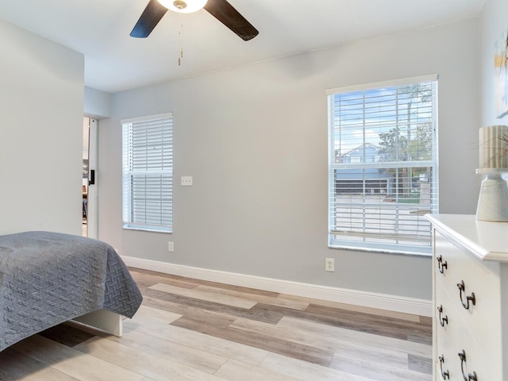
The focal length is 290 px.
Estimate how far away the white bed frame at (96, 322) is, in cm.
212.1
